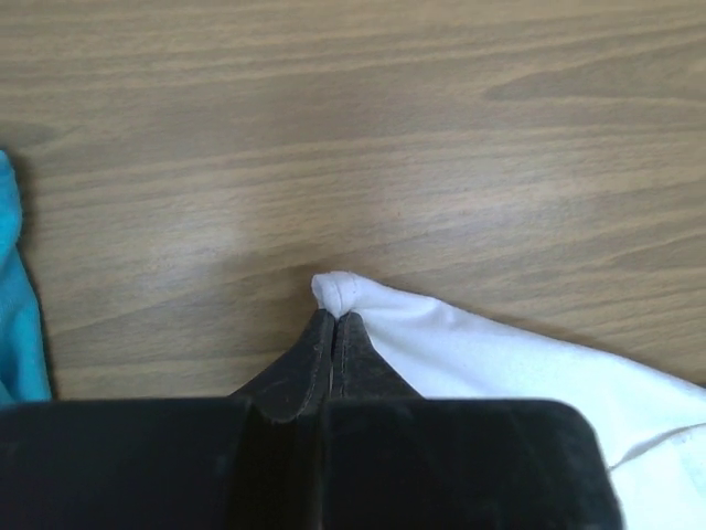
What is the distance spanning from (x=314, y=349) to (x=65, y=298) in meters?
0.10

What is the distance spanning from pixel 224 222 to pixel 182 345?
46mm

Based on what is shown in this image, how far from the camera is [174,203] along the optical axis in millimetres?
145

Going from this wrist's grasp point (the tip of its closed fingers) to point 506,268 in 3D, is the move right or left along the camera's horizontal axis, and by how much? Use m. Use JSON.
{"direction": "right", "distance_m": 0.065}

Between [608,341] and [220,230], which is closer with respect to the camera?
[220,230]

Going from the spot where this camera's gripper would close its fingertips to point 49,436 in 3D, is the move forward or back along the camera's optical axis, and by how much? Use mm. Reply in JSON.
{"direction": "back", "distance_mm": 109}

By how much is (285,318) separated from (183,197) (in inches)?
2.15

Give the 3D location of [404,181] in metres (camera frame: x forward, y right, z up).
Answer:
(0.157, 0.018, 0.033)

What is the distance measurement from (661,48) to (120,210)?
0.687 ft

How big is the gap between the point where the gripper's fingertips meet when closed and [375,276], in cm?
2.3

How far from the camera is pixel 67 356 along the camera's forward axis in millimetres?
147

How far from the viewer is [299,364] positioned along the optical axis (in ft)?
0.30

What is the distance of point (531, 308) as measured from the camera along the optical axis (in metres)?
0.17

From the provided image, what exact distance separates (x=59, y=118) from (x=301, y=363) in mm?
115

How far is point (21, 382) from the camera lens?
13.7 centimetres

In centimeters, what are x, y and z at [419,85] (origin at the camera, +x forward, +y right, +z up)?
(15.3, 2.3, 6.6)

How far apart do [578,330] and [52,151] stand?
20.5 centimetres

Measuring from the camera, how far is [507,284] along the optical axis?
0.17 metres

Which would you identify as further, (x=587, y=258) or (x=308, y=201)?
(x=587, y=258)

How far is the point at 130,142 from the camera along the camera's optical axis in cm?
14.0

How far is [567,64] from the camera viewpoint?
0.527 feet

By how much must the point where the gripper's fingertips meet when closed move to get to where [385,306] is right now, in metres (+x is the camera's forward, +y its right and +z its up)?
(0.007, 0.016, 0.004)

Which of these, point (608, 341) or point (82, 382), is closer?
point (82, 382)

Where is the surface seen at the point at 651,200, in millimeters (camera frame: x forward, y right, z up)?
(176, 122, 29)

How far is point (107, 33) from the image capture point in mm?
134
